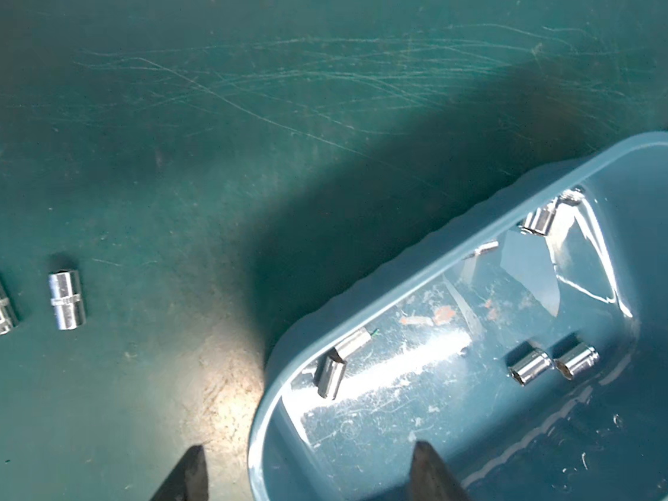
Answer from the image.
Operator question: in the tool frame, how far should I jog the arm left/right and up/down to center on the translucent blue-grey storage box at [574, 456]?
14.5 centimetres to the right, then 12.3 centimetres down
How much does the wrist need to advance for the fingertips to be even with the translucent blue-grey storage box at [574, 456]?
7.5 centimetres
